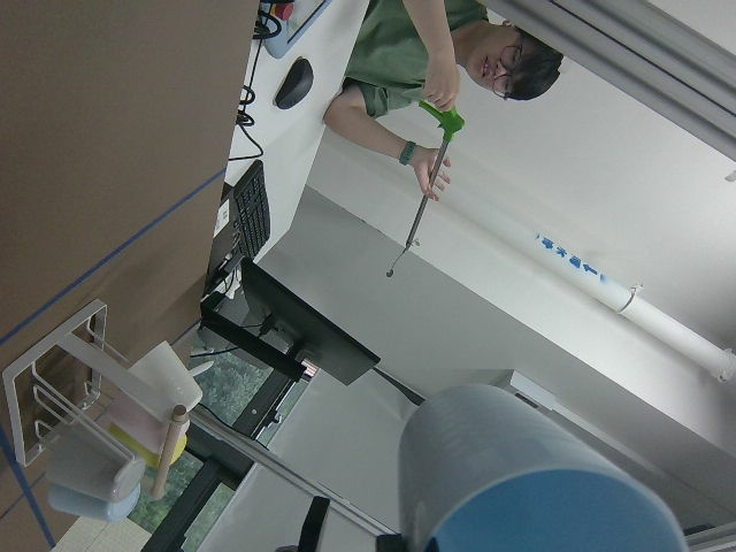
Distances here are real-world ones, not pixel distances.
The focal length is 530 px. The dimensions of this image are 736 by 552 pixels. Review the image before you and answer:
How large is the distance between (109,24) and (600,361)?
7.927 feet

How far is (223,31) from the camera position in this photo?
553 millimetres

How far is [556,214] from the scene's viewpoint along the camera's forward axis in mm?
2748

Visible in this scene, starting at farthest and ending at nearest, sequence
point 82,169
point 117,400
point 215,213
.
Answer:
1. point 215,213
2. point 117,400
3. point 82,169

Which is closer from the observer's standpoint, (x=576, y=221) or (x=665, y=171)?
(x=665, y=171)

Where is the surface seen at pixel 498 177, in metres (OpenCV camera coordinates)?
(0.673, -0.525, 2.769)

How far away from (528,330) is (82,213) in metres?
2.145

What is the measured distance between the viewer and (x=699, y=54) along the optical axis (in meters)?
0.418

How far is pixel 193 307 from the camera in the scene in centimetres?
99.5

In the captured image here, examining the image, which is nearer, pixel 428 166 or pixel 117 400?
pixel 117 400

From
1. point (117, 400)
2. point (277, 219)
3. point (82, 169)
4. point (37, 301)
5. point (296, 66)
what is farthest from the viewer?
point (277, 219)

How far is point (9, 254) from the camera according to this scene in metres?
0.450

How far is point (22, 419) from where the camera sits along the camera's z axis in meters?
0.630

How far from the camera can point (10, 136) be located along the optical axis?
0.380 metres

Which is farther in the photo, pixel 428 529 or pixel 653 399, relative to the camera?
pixel 653 399

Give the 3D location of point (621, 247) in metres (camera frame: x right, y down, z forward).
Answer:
(1.281, -0.159, 2.708)

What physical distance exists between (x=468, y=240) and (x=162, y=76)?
216.3 centimetres

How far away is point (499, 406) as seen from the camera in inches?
8.39

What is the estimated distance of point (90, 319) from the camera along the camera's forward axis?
629mm

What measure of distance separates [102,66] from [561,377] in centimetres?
242.7

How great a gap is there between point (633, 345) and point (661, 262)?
0.473 m

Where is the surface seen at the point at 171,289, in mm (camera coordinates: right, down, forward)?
(-308, 16, 839)

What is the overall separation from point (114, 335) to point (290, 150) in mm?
724
